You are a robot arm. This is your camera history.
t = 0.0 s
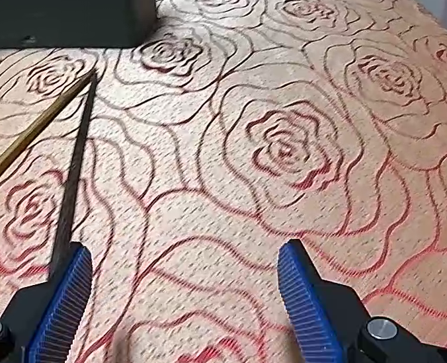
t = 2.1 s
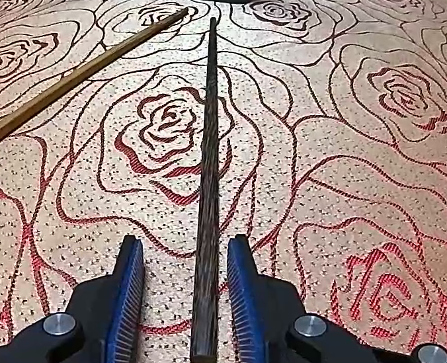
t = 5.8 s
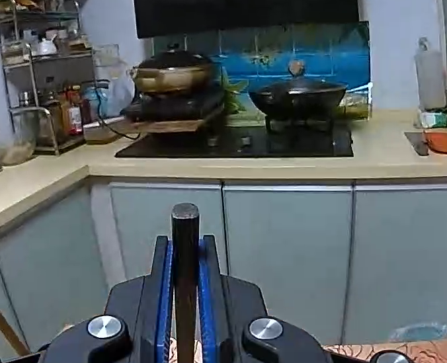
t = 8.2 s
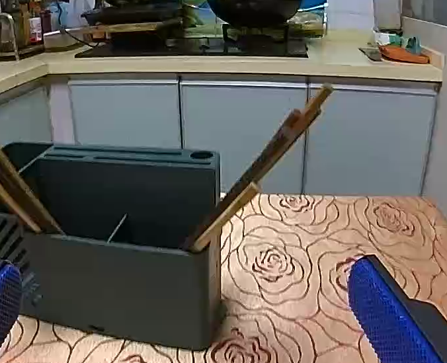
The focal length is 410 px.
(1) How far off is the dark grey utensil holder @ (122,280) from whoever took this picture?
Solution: 31.6 cm
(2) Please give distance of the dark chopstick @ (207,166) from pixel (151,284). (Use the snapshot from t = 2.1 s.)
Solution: 5.8 cm
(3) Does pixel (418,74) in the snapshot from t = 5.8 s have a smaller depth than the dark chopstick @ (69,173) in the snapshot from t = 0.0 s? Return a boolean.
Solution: False
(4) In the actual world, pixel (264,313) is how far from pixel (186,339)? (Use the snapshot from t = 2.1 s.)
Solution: 3.7 cm
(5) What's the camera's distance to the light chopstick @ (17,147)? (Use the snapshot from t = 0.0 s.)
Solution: 22.3 cm
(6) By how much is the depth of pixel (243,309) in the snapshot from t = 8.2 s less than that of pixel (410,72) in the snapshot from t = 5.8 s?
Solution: 102.1 cm
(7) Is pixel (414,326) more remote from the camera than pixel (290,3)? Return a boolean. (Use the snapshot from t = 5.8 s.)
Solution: False
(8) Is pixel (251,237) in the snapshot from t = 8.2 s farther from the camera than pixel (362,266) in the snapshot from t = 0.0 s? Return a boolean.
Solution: True
